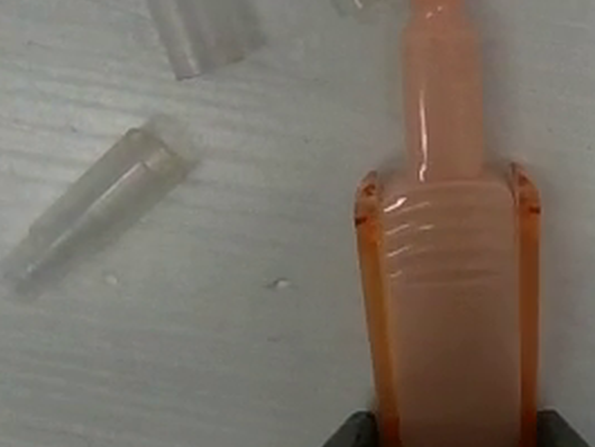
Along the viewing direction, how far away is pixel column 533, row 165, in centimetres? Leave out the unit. 12.9
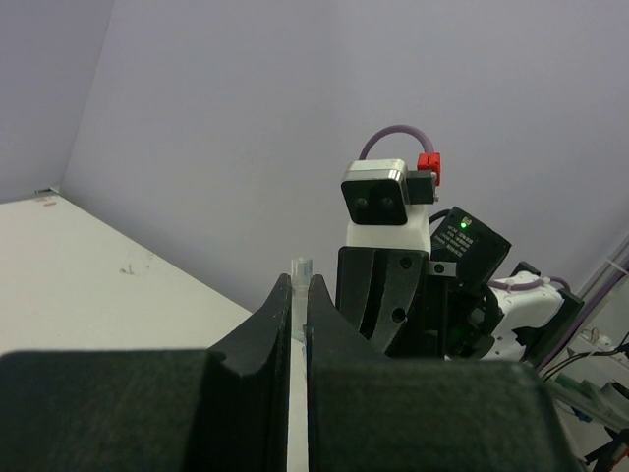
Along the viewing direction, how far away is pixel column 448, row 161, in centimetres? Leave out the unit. 67.9
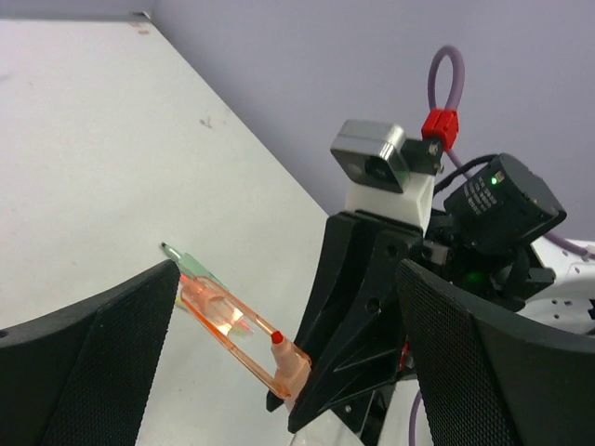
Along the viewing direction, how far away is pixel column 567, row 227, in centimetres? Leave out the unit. 63.8
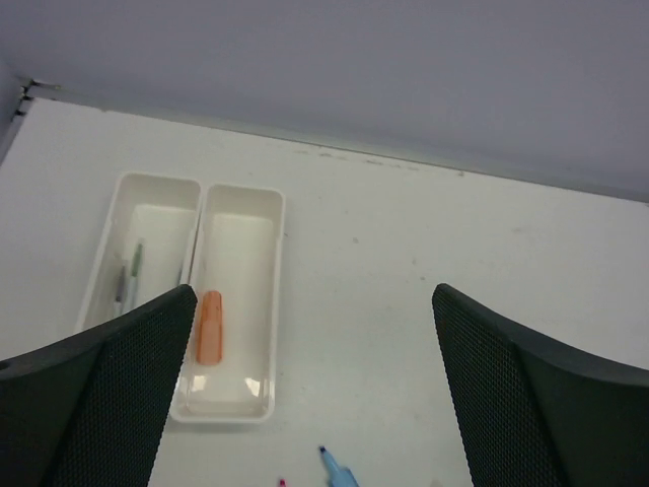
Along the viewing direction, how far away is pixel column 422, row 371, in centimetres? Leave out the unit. 49.8
